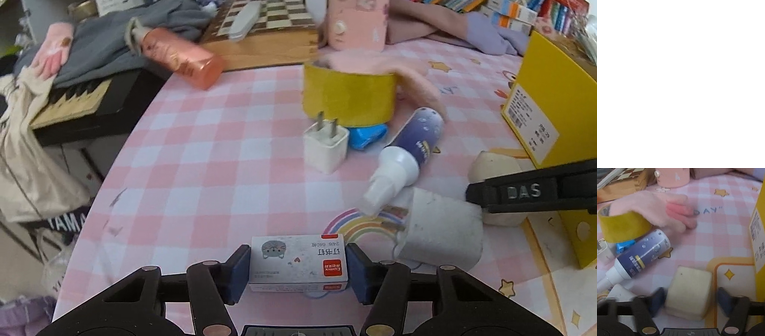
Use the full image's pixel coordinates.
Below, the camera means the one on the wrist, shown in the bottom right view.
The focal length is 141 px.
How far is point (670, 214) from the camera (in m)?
0.196
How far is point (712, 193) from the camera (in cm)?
29.2
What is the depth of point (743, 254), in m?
0.197
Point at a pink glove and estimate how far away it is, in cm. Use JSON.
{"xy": [665, 209], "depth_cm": 19.6}
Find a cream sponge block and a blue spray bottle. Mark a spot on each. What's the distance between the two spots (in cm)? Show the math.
Cream sponge block: at (689, 293), depth ≈ 13.8 cm
Blue spray bottle: at (639, 257), depth ≈ 16.4 cm
Offset across the image ≈ 7.1 cm
Depth offset = 16.4 - 13.8 = 2.6 cm
Straight-line distance = √(offset across the image² + depth offset²) = √(7.1² + 2.6²) = 7.6 cm
